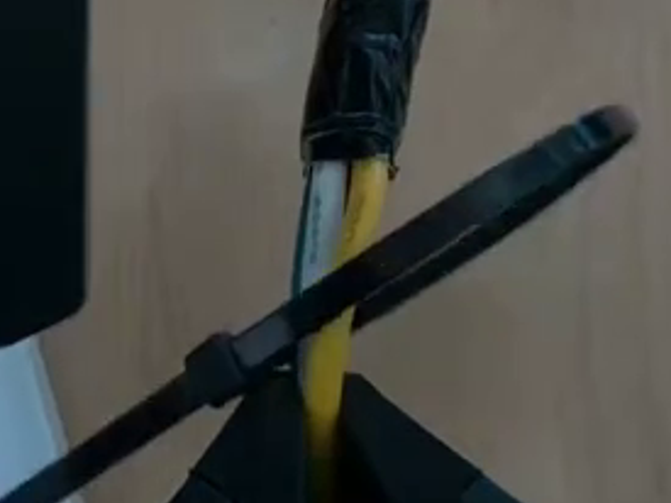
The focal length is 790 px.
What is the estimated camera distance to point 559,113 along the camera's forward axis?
0.186m

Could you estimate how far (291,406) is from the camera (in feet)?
0.303

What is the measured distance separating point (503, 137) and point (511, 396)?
0.193ft

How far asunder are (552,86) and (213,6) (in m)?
0.092

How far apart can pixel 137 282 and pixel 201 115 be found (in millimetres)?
47

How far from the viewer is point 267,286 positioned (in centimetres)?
18.0

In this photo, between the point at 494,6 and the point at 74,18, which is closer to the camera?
the point at 74,18

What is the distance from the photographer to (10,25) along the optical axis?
71mm

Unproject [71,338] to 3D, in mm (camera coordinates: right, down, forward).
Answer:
(-63, 21, 183)

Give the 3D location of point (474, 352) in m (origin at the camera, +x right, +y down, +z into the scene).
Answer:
(0.028, 0.021, 0.167)

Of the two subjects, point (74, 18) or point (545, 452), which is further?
point (545, 452)

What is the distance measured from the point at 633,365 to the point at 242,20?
5.02 inches

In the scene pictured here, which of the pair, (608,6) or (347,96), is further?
(608,6)

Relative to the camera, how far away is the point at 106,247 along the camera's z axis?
7.56 inches

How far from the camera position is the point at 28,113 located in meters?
0.074

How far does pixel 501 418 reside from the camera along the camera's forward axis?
16.1 cm

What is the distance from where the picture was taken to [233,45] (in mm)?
210
